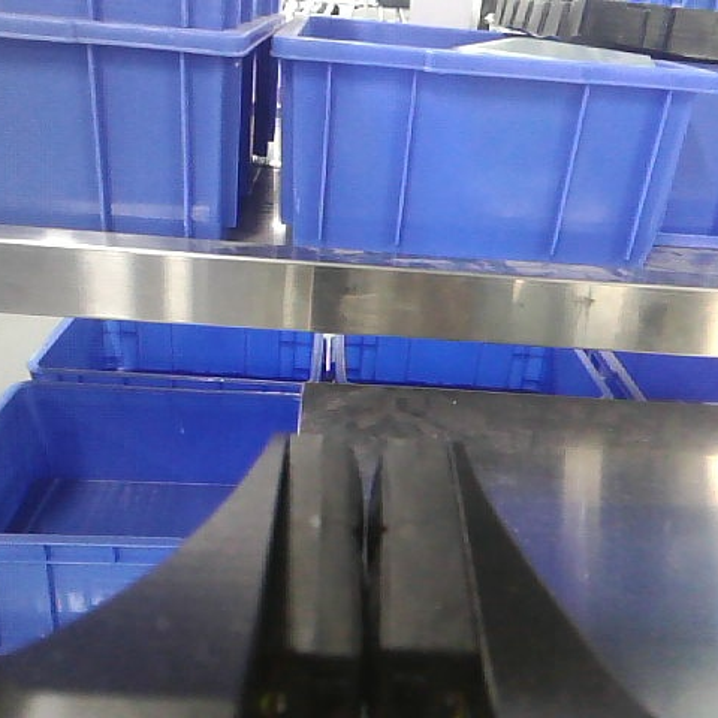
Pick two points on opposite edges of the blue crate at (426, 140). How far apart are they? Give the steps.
True size: about 31.9 cm
Edge pixels: (282, 128), (674, 163)
Size in the image = sqrt((674 - 282)^2 + (163 - 128)^2) = 394 px
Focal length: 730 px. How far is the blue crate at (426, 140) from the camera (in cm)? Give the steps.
Distance = focal length * true size / size in the image = 730 * 31.9 / 394 = 59.1 cm
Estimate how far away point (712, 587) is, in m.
0.42
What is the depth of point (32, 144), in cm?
57.2
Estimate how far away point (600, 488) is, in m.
0.50
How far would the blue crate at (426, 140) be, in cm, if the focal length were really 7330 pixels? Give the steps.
Distance = focal length * true size / size in the image = 7330 * 31.9 / 394 = 593.5 cm
